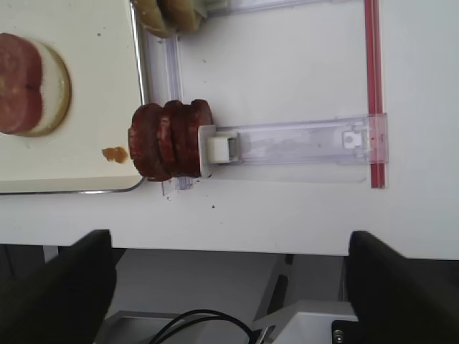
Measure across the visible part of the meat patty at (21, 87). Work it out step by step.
Real size ≈ 8.3 cm
Opposite edges: (21, 39), (21, 132)
Size in pixels = 132 - 39 = 93 px
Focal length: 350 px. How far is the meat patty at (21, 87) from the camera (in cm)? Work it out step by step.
Depth = focal length · real size / size in pixels = 350 · 8.3 / 93 = 31.2 cm
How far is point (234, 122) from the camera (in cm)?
30.0
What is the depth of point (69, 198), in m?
0.354
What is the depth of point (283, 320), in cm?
31.7
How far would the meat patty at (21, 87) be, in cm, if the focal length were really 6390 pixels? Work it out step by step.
Depth = focal length · real size / size in pixels = 6390 · 8.3 / 93 = 570.3 cm
